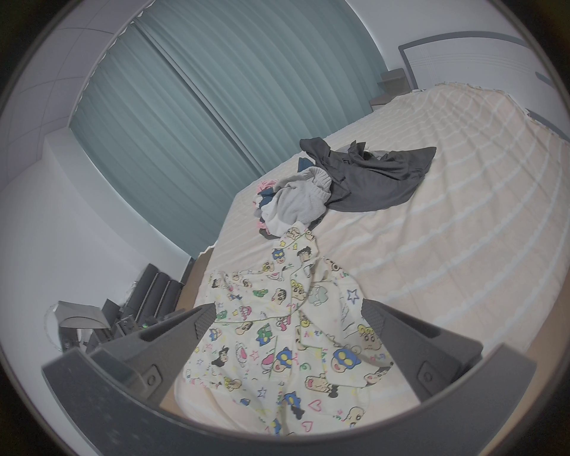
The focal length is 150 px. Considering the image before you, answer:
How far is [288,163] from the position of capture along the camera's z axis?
3.664 feet

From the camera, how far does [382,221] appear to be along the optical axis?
34.0cm

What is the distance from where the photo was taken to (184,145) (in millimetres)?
1235

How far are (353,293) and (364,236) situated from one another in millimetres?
155

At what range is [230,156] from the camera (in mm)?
1378

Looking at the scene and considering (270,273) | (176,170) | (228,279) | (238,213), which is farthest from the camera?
(176,170)

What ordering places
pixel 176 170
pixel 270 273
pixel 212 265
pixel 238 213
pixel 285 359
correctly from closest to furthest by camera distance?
pixel 285 359 < pixel 270 273 < pixel 212 265 < pixel 238 213 < pixel 176 170

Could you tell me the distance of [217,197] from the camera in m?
1.64

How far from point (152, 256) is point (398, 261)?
2300 millimetres

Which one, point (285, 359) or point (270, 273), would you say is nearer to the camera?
point (285, 359)

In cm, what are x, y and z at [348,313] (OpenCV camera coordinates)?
(10.9, 14.6, 23.1)

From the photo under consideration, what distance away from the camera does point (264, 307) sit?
354mm

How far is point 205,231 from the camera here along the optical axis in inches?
74.88

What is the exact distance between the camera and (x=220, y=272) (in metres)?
0.57

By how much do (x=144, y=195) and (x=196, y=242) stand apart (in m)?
0.93

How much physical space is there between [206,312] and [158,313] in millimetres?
2051

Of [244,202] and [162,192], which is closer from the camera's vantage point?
[244,202]

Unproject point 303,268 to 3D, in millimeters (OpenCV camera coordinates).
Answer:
(40, 84, 315)

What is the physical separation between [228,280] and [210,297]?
3.70 inches

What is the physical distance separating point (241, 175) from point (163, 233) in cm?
138.7

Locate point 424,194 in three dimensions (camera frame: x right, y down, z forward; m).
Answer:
(0.352, -0.084, 0.300)

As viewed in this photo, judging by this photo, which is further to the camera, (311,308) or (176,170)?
(176,170)

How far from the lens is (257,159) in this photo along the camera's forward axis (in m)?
1.42
